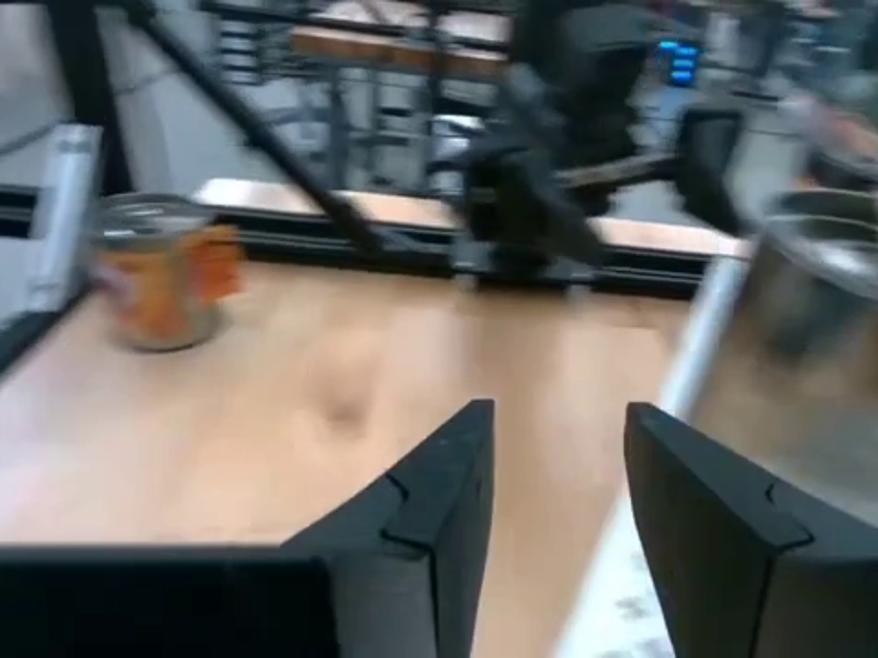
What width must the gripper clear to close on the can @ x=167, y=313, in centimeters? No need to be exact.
Roughly 6 centimeters.
